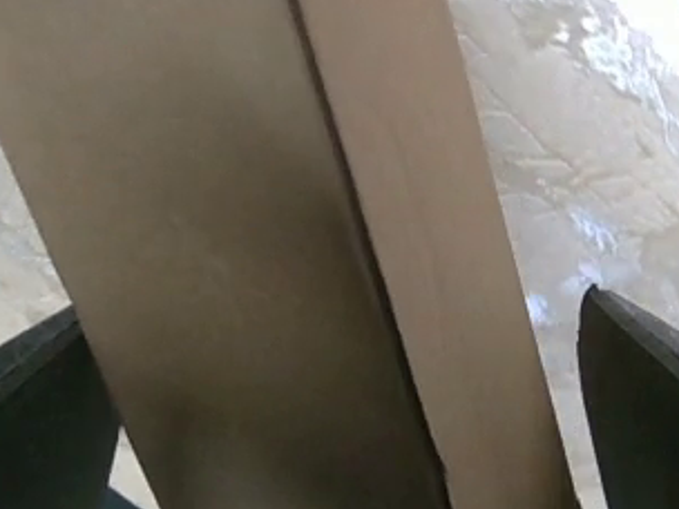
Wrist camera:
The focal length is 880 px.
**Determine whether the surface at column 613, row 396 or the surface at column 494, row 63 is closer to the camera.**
surface at column 613, row 396

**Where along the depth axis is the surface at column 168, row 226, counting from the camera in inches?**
4.2

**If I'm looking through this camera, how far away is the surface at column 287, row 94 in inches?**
3.8

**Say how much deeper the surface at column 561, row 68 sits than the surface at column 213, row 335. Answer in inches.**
3.7

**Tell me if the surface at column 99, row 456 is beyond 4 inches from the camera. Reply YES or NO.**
YES

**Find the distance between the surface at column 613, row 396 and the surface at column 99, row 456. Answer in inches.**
3.0

